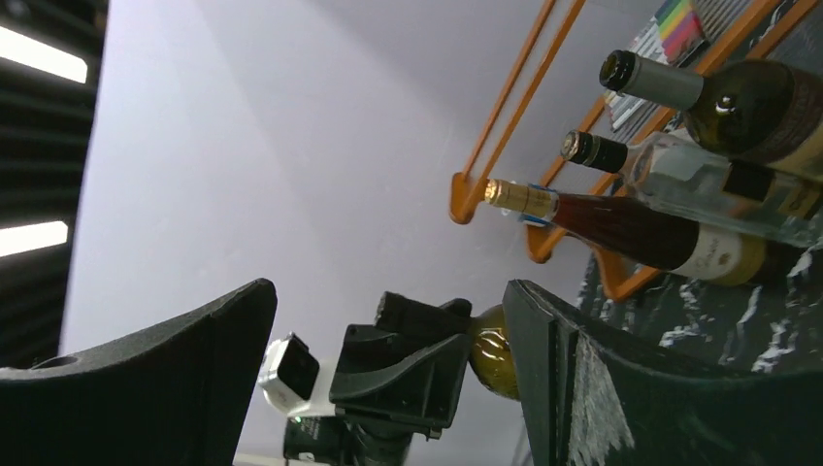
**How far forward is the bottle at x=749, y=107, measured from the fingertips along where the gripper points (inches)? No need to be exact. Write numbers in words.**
seven inches

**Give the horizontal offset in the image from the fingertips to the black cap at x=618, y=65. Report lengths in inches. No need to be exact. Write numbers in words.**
right: six inches

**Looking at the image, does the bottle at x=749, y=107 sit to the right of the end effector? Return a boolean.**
true

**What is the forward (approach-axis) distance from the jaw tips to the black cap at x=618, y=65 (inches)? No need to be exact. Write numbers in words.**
eight inches

